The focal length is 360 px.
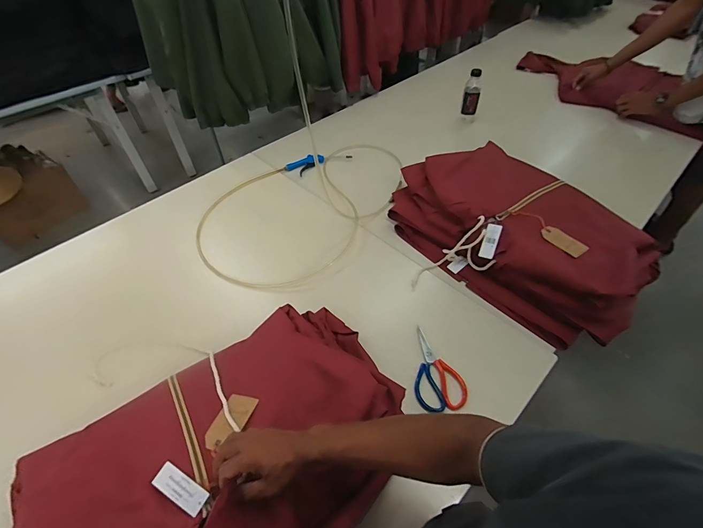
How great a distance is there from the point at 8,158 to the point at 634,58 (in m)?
3.408

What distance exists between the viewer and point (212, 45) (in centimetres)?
116.9

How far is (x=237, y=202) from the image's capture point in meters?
1.057

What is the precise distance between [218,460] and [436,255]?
0.692 m

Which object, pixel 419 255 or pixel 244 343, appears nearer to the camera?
pixel 244 343

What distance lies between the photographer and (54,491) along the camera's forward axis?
21.38 inches

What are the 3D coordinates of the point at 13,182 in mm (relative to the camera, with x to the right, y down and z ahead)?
(-1866, -451, 1962)

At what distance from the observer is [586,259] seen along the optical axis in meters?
0.796

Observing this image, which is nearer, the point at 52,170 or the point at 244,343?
the point at 244,343

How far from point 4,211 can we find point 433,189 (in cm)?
240.8

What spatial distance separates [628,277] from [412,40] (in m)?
1.491

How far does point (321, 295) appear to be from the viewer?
904 mm

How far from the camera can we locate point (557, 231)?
84.9cm

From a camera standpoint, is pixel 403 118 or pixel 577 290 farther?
pixel 403 118

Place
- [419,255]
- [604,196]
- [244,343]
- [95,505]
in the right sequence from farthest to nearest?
[604,196], [419,255], [244,343], [95,505]

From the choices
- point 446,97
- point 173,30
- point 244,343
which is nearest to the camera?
point 244,343

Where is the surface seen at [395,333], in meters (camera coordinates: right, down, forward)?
(0.102, 0.162, 0.824)

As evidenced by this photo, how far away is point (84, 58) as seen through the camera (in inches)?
69.76

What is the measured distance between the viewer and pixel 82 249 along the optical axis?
1.119 m

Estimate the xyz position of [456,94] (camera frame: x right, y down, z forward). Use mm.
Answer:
(429, -691, 1451)

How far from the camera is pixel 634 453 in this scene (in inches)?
8.78

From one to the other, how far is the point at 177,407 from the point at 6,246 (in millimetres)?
2261

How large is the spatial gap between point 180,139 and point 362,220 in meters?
1.835
